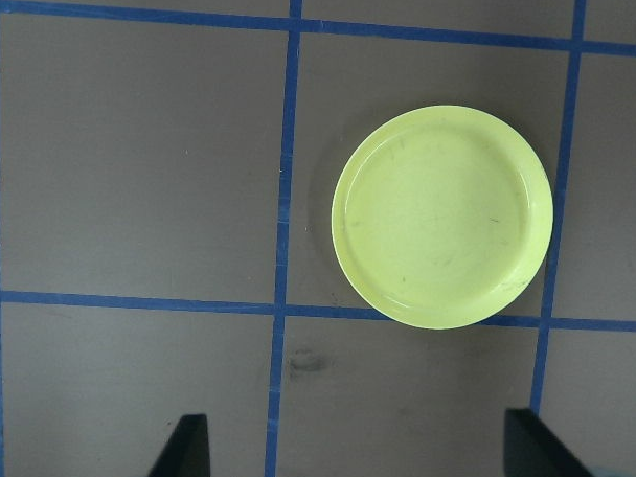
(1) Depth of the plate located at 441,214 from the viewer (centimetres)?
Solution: around 41.6 centimetres
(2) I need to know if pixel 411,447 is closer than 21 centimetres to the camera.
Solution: nope
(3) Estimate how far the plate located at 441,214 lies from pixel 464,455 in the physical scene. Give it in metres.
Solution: around 0.226 metres
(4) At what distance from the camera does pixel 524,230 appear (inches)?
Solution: around 16.4 inches
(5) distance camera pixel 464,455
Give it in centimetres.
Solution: around 44.8 centimetres
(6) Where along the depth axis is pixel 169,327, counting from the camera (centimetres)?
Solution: around 42.3 centimetres
